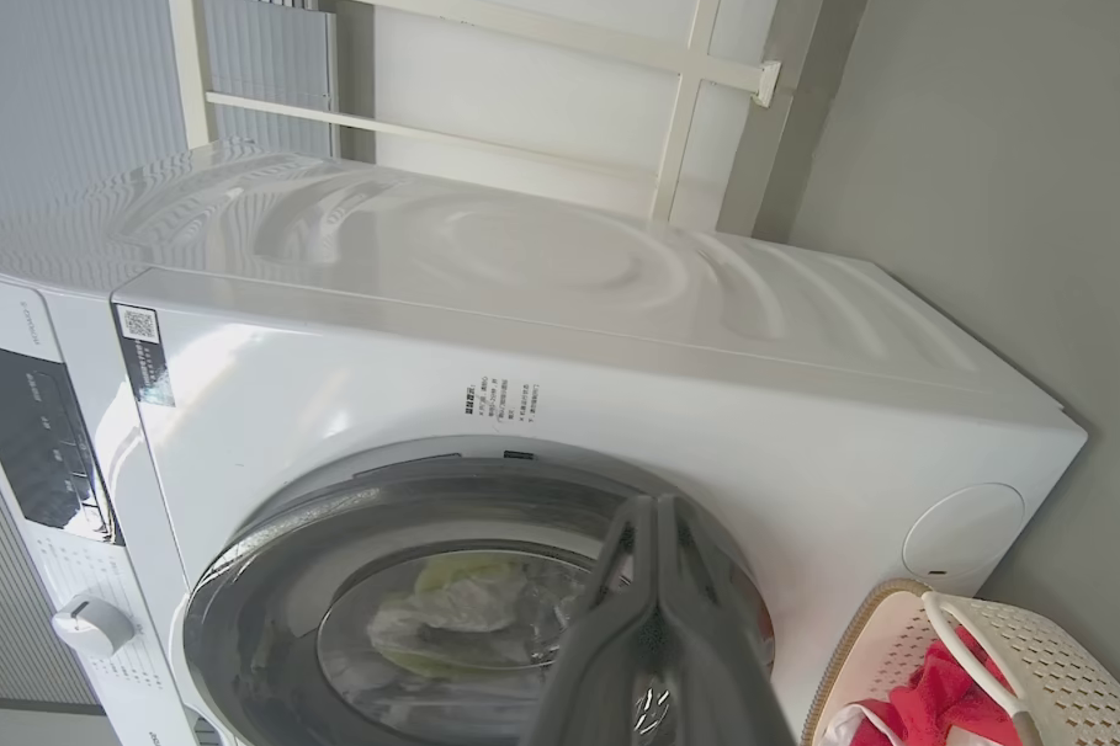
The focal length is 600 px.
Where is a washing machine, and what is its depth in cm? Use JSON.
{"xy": [339, 376], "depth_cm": 35.7}
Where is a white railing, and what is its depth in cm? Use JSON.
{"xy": [690, 62], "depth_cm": 92.0}
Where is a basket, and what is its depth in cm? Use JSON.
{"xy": [1089, 739], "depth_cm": 35.4}
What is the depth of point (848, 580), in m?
0.50
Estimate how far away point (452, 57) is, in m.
0.92
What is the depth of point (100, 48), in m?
0.85
